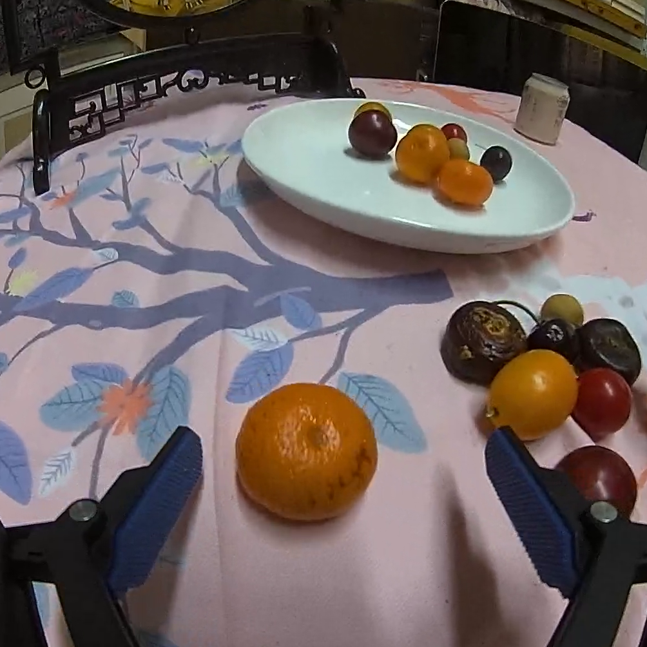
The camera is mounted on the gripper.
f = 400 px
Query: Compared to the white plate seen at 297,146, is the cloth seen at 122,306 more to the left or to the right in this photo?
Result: left
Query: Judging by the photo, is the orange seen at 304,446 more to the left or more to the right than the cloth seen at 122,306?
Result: right
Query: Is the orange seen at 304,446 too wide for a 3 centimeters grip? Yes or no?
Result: yes
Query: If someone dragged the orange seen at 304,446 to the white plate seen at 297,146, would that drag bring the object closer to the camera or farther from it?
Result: farther
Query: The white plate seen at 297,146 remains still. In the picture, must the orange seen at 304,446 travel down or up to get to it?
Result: up
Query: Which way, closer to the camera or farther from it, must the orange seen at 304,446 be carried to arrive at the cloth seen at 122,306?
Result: farther
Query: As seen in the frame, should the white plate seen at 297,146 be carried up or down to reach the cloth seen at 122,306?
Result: down
